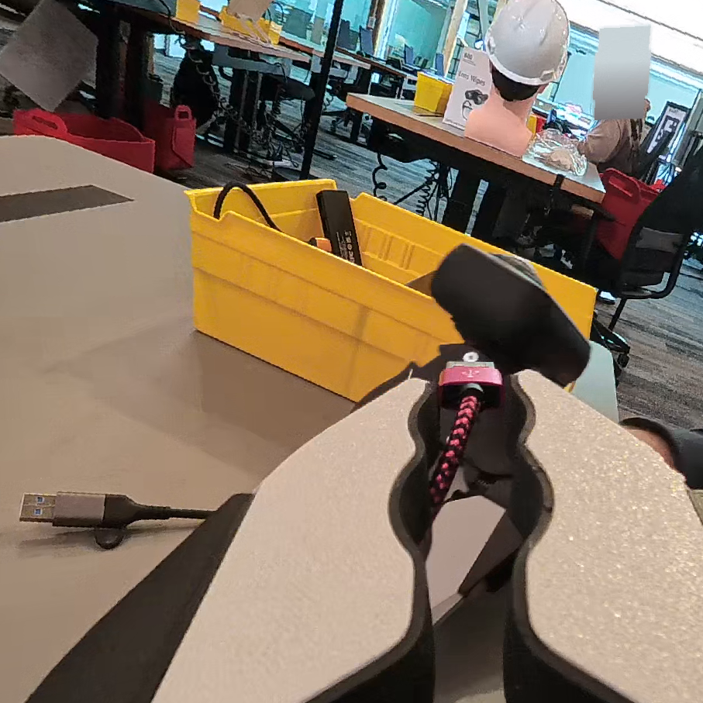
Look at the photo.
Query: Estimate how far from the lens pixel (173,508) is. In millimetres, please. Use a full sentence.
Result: In camera coordinates, pixel (173,508) has a depth of 335mm.
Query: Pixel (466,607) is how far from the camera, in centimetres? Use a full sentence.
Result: In camera coordinates, pixel (466,607) has a depth of 30cm.
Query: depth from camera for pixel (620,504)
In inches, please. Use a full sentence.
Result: The estimated depth of pixel (620,504) from the camera is 3in.
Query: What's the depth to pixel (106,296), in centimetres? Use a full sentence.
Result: The camera is separated from pixel (106,296) by 54cm.
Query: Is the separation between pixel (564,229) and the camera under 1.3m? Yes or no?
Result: No
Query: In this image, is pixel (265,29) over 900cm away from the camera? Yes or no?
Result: No
